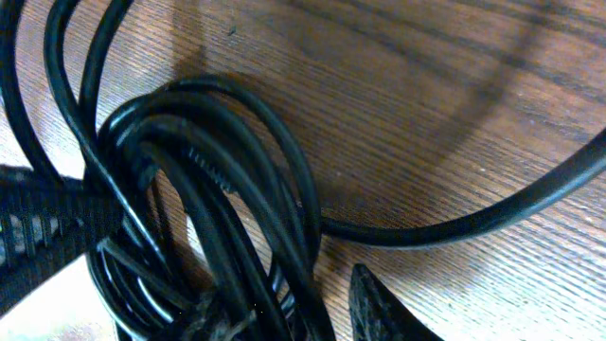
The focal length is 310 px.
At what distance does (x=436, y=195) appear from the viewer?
0.10 metres

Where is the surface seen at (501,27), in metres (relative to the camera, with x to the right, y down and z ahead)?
(0.056, -0.039, 0.085)

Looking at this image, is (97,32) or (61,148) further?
(61,148)

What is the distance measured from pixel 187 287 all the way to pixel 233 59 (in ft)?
0.32

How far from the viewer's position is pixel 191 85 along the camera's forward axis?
0.12m

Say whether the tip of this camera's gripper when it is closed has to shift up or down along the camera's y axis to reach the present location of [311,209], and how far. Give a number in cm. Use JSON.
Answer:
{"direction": "up", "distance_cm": 2.1}

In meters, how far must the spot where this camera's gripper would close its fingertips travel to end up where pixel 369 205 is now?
0.03

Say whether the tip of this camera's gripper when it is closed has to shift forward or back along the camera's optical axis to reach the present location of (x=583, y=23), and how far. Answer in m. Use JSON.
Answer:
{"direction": "back", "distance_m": 0.017}

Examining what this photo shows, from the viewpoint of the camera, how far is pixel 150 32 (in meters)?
0.13

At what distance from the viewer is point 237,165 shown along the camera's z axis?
98 millimetres

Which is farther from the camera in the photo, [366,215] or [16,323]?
[16,323]

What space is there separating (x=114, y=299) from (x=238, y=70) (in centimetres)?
11.1

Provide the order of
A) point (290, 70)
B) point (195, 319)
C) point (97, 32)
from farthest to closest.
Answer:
point (97, 32), point (290, 70), point (195, 319)

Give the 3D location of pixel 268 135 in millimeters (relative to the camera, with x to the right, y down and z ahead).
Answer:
(-12, -12, 113)

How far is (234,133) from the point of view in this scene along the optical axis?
0.344 feet

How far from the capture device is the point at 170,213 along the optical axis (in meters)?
0.14

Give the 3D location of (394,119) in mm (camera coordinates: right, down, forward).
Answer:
(30, -16, 98)

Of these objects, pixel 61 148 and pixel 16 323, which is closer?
pixel 61 148

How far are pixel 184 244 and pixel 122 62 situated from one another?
0.285 feet

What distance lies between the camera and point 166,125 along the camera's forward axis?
105 mm

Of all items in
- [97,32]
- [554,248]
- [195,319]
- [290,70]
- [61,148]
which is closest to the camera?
[195,319]

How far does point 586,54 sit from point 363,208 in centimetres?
7.2

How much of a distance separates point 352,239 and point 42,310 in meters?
0.20

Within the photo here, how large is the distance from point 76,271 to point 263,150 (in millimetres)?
140

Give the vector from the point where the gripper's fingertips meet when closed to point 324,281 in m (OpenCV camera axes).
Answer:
(0.009, 0.006, 0.018)

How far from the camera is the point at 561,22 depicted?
80mm

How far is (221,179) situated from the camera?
0.335 ft
